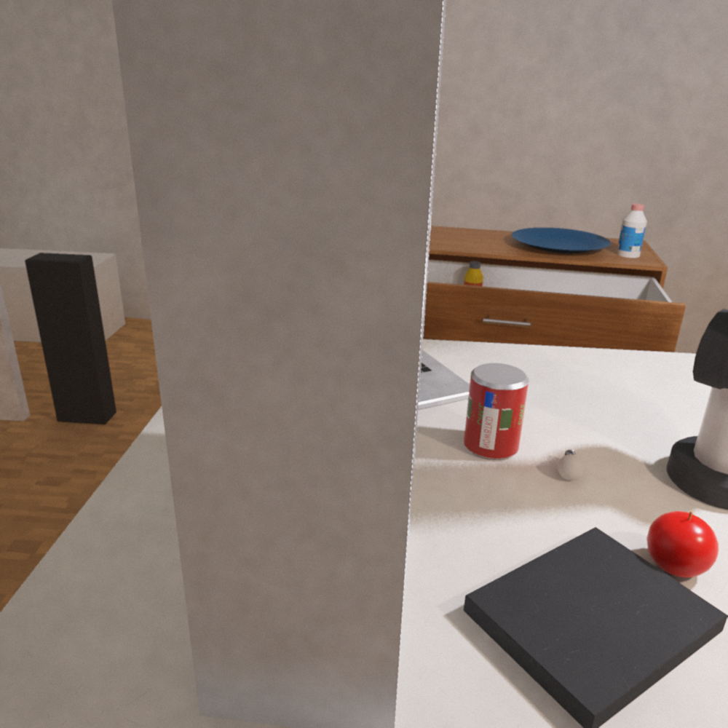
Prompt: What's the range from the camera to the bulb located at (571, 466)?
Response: 77.7 centimetres or so.

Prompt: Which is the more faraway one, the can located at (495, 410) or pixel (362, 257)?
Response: The can located at (495, 410) is further.

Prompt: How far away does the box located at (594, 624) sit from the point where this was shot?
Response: The box located at (594, 624) sits about 55.9 centimetres away.

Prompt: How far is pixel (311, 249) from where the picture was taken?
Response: Estimated at 33.0 centimetres.

